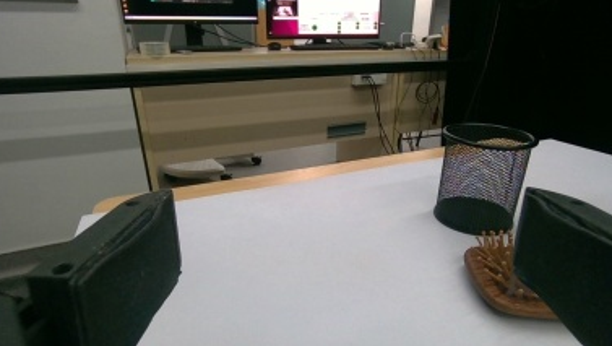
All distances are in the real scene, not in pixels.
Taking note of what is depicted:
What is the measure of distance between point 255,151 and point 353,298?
134.3 cm

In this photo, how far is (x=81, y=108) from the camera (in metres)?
1.233

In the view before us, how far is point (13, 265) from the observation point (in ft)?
4.318

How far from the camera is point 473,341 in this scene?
23.6 cm

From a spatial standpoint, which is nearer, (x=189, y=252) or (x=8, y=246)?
(x=189, y=252)

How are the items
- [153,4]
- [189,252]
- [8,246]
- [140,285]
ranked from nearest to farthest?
[140,285]
[189,252]
[8,246]
[153,4]

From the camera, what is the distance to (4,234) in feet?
4.183

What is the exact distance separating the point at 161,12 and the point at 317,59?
0.742 metres

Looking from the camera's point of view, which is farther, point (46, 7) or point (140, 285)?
point (46, 7)

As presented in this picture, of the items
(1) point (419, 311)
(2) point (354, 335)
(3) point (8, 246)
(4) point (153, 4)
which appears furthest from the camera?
(4) point (153, 4)

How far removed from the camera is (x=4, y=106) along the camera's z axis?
1144 mm

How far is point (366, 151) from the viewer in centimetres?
200.3

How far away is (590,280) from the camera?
0.069 m

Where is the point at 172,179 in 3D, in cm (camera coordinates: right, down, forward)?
(-76.9, 3.8, 203.7)

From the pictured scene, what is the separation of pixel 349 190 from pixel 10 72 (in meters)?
1.256

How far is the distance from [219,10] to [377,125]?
93.5 cm

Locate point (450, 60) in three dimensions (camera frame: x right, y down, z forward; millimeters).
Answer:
(580, -450, 1416)

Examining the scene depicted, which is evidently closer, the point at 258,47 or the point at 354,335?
the point at 354,335

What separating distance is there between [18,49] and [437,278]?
140.2cm

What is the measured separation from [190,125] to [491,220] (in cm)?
128.5

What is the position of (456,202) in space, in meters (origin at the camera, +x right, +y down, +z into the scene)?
(0.158, 0.031, 0.366)

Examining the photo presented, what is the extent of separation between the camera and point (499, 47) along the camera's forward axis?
1.418 metres

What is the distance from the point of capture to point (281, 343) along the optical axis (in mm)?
236
